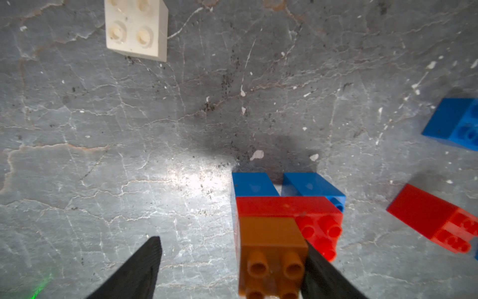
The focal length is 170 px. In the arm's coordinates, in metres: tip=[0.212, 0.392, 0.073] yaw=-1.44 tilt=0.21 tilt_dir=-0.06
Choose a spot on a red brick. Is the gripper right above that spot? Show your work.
Red brick: at (284, 207)
Where the gripper would land: (231, 245)
Error right in the picture ≈ 0.033 m
Error up in the picture ≈ 0.015 m
Picture right, in the arm's axes = (cos(yaw), sin(yaw)) = (cos(-1.44), sin(-1.44)) = (0.130, -0.991)
Picture up, in the arm's axes = (-sin(yaw), cos(yaw)) = (0.991, 0.130)
Move = error right × picture right + error up × picture up = 0.033 × (0.130, -0.991) + 0.015 × (0.991, 0.130) = (0.019, -0.031) m
New position = tip + move = (0.212, 0.392) + (0.019, -0.031) = (0.231, 0.361) m
Distance to move = √(0.019² + (-0.031)²) = 0.036 m
Lined up (within 0.02 m)? 0.036 ≥ 0.02, so no
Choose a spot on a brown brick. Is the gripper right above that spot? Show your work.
Brown brick: at (271, 243)
Where the gripper would land: (231, 245)
Error right in the picture ≈ 0.018 m
Error up in the picture ≈ 0.014 m
Picture right, in the arm's axes = (cos(yaw), sin(yaw)) = (cos(-1.44), sin(-1.44)) = (0.130, -0.991)
Picture up, in the arm's axes = (-sin(yaw), cos(yaw)) = (0.991, 0.130)
Move = error right × picture right + error up × picture up = 0.018 × (0.130, -0.991) + 0.014 × (0.991, 0.130) = (0.016, -0.016) m
New position = tip + move = (0.212, 0.392) + (0.016, -0.016) = (0.228, 0.376) m
Distance to move = √(0.016² + (-0.016)²) = 0.023 m
Lined up (within 0.02 m)? 0.023 ≥ 0.02, so no
